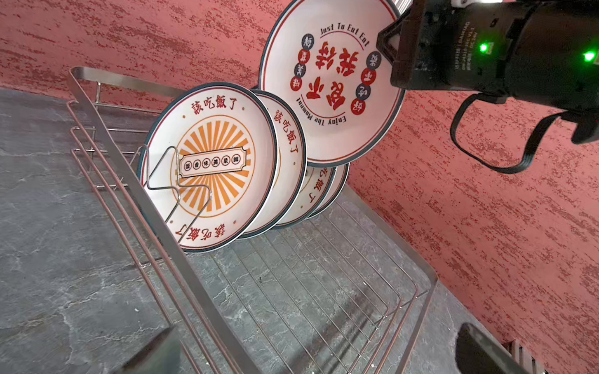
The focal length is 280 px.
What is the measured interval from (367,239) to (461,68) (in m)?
0.463

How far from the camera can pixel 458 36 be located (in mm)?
189

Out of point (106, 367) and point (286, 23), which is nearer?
point (106, 367)

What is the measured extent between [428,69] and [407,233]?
63.9 centimetres

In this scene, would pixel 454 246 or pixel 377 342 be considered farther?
pixel 454 246

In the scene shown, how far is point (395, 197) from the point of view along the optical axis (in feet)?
2.611

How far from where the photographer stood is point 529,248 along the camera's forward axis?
598 mm

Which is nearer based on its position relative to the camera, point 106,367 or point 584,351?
point 106,367

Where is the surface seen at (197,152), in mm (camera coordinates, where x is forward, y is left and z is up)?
(334, 118, 38)

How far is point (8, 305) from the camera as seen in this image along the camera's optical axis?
0.223 metres

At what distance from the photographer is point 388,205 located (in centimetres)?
81.0

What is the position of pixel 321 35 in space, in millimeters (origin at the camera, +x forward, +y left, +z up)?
(338, -29, 174)

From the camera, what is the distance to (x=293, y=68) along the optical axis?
0.364 m

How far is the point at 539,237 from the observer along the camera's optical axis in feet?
1.921

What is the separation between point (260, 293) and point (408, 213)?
1.831ft

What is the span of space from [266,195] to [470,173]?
1.995 feet

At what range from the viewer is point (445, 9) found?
0.194 meters

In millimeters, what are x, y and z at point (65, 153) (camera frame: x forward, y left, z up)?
(360, 285, 39)

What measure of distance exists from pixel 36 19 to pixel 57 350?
399mm

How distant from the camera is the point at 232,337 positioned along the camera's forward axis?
16.8 centimetres

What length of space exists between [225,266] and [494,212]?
0.632 m

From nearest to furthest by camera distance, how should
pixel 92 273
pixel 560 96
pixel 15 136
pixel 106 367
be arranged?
pixel 560 96 → pixel 106 367 → pixel 92 273 → pixel 15 136

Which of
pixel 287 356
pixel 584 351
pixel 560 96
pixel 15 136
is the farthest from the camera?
pixel 584 351
